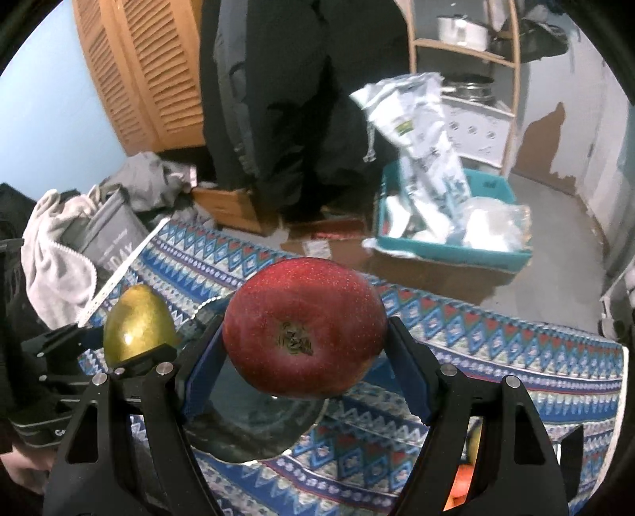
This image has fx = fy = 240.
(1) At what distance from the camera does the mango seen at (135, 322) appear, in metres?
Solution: about 0.136 metres
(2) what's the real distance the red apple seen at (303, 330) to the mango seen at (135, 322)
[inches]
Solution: about 5.2 inches
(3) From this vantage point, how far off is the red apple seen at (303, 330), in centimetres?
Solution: about 8.0 centimetres
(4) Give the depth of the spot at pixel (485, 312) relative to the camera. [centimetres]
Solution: about 27.7 centimetres
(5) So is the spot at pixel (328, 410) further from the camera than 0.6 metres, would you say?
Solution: no
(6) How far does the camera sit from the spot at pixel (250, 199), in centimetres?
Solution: about 83.7 centimetres
